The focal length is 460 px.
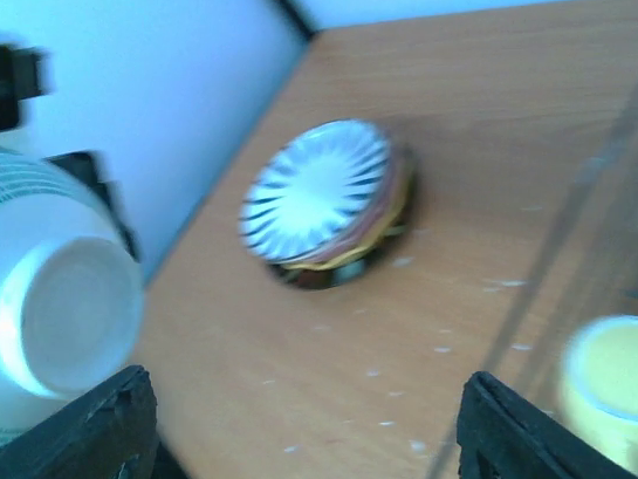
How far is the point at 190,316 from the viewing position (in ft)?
2.164

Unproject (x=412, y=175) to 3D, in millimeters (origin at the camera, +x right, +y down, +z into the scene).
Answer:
(111, -77, 547)

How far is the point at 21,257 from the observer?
0.404ft

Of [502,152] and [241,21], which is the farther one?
[241,21]

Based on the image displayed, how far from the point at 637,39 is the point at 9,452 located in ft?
1.938

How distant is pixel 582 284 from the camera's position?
384mm

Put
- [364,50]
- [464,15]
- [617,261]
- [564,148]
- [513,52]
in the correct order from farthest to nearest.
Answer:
[364,50] → [464,15] → [513,52] → [564,148] → [617,261]

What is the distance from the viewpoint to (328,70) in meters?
0.773

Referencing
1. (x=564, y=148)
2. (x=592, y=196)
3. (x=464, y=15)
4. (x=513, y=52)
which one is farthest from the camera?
(x=464, y=15)

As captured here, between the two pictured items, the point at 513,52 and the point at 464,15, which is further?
the point at 464,15

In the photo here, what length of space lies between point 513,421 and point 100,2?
0.792 meters

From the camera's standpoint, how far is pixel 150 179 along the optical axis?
792 millimetres

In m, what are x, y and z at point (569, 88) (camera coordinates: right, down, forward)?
(0.263, -0.159, 0.482)

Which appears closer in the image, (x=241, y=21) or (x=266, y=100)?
(x=241, y=21)

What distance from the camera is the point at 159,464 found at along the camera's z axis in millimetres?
546

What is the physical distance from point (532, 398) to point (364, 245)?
0.676 ft

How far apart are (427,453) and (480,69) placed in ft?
1.454

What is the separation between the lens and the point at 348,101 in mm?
695

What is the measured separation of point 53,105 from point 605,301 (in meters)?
0.734

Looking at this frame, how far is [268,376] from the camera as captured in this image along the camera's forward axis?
52.5 cm

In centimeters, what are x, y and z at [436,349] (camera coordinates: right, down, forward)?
(10.8, 10.1, 42.9)

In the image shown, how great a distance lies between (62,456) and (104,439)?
1.2cm

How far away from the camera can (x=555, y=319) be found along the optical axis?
1.257 feet
